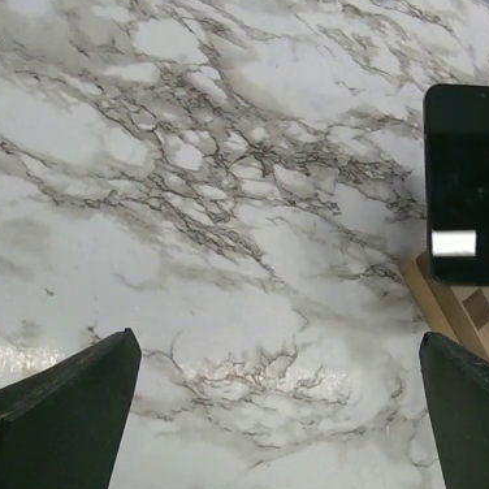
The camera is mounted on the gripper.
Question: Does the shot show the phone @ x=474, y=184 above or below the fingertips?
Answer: Above.

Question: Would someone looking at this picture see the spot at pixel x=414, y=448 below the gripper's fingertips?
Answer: Yes.

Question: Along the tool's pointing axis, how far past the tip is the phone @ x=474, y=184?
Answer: About 19.9 centimetres.

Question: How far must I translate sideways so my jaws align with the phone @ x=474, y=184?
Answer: Right by 12.8 centimetres.

